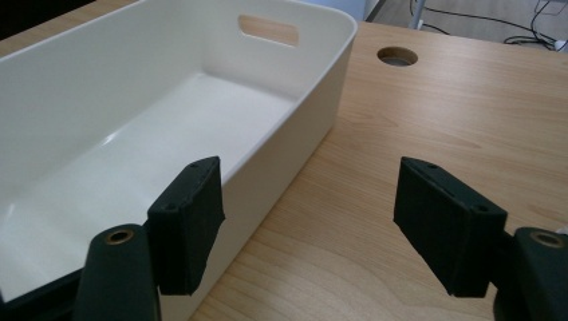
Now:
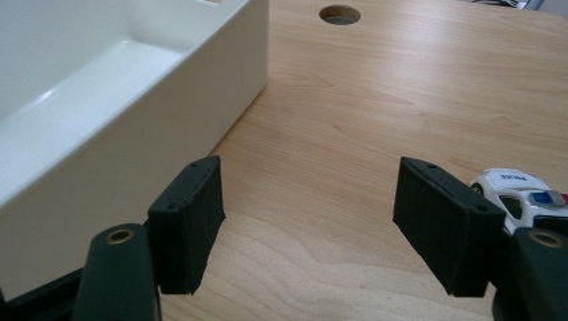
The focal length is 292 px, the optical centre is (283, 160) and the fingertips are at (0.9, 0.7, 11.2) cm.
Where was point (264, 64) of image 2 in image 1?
[337, 104]
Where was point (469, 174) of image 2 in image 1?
[551, 223]
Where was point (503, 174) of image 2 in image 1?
out of view
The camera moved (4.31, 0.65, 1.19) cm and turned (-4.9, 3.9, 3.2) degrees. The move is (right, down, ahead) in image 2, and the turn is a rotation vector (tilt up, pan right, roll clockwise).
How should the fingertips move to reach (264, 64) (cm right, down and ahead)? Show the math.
Match in image 1: (337, 104)
Lens distortion: small
With the camera's turn undone = (337, 104) rotated by (4.9, -3.9, -3.2) degrees = (314, 76)
Disparity in x = 314 - 264 = 50 px
Pixels from centre = 314 - 283 = 31 px
Depth = (focal length * move right - pixels from centre * move ahead) / disparity = (292 * 4.31 - 31 * 1.19) / 50 = (1258.52 - 36.89) / 50 = 1221.63 / 50 = 24.4 cm
Right of the camera = (x - centre x) * depth / focal length = (264 - 283) * 24.4 / 292 = -1.6 cm
Down from the camera = (y - centre y) * depth / focal length = (64 - 160) * 24.4 / 292 = -8.0 cm
Offset = (right, down, depth) - fingertips = (-1.6, -8.0, 24.4) - (0.9, 0.7, 11.2) = (-2.5, -8.7, 13.2) cm
Would closing now pinch that exact spot? no
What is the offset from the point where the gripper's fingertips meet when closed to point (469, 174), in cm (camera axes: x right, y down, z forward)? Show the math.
Match in image 1: (551, 223)
Lens distortion: small
With the camera's turn undone = (551, 223) rotated by (4.9, -3.9, -3.2) degrees = (516, 181)
Disparity in x = 516 - 469 = 47 px
Pixels from centre = 516 - 283 = 233 px
Depth = (focal length * move right - pixels from centre * move ahead) / disparity = (292 * 4.31 - 233 * 1.19) / 47 = (1258.52 - 277.27) / 47 = 981.25 / 47 = 20.9 cm
Right of the camera = (x - centre x) * depth / focal length = (469 - 283) * 20.9 / 292 = 13.3 cm
Down from the camera = (y - centre y) * depth / focal length = (174 - 160) * 20.9 / 292 = 1.0 cm
Offset = (right, down, depth) - fingertips = (13.3, 1.0, 20.9) - (0.9, 0.7, 11.2) = (12.4, 0.3, 9.7) cm
Would closing now pinch that exact spot? no
